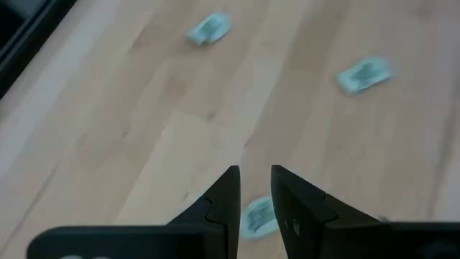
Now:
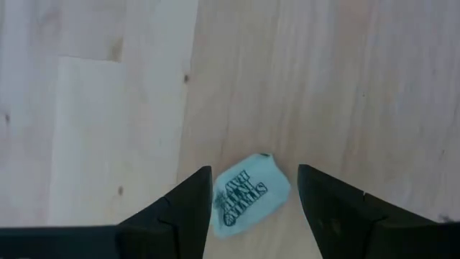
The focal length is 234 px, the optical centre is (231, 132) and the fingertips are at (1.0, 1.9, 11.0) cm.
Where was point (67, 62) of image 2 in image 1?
[179, 114]
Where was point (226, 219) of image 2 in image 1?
[253, 226]
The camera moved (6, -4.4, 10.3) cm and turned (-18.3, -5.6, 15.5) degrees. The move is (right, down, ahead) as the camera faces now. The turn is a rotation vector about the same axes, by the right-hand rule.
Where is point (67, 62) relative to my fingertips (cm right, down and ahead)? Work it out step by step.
Match in image 1: (179, 114)
Lens distortion: small
Without the rotation = (179, 114) rotated by (18.3, 5.6, -15.5) degrees = (186, 49)
Shift in x = 186 − 67 = 119 px
Pixels from centre = 186 − 231 = -45 px
Depth = (focal length × move right − pixels from centre × move ahead) / shift = (234 × 6 − (-45) × 10.3) / 119 = (1404 − (-463.5)) / 119 = 1867.5 / 119 = 15.7 cm
Right of the camera ≈ -11.2 cm
Down from the camera ≈ -4.7 cm
Offset = (right, down, depth) − fingertips = (-11.2, -4.7, 15.7) − (1.0, 1.9, 11.0) = (-12.2, -6.6, 4.7) cm
If I closed now, would that point be between the fingertips? no
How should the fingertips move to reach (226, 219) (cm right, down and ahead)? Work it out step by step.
Match in image 1: (253, 226)
Lens distortion: small
Without the rotation = (253, 226) rotated by (18.3, 5.6, -15.5) degrees = (288, 137)
Shift in y = 137 − 219 = -82 px
Pixels from centre = 137 − 132 = 5 px
Depth = (focal length × move down − pixels from centre × move ahead) / shift = (234 × (-4.4) − 5 × 10.3) / (-82) = (-1029.6 − 51.5) / (-82) = -1081.1 / (-82) = 13.2 cm
Right of the camera = (x − centre x) × depth / focal length = (226 − 231) × 13.2 / 234 = -0.3 cm
Down from the camera = (y − centre y) × depth / focal length = (219 − 132) × 13.2 / 234 = 4.9 cm
Offset = (right, down, depth) − fingertips = (-0.3, 4.9, 13.2) − (1.0, 1.9, 11.0) = (-1.3, 3.0, 2.2) cm
If I closed now, would that point be between the fingertips? no
